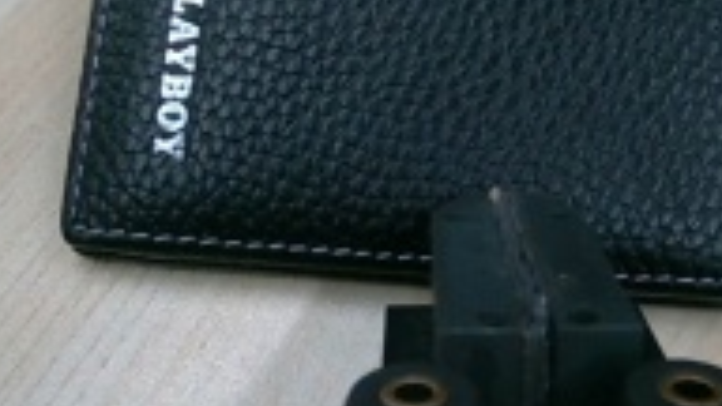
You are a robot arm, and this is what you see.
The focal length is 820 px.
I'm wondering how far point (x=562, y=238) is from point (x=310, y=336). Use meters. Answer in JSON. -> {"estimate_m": 0.042}
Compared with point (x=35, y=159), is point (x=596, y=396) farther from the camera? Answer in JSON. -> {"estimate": false}
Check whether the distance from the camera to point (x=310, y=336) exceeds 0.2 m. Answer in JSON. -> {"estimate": false}
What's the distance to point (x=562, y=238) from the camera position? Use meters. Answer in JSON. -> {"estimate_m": 0.086}
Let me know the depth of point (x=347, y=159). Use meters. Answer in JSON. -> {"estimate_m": 0.115}
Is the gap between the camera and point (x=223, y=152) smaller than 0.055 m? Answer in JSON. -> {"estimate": false}
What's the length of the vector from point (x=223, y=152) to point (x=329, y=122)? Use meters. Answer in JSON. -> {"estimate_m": 0.015}
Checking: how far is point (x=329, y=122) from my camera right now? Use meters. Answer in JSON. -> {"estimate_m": 0.116}
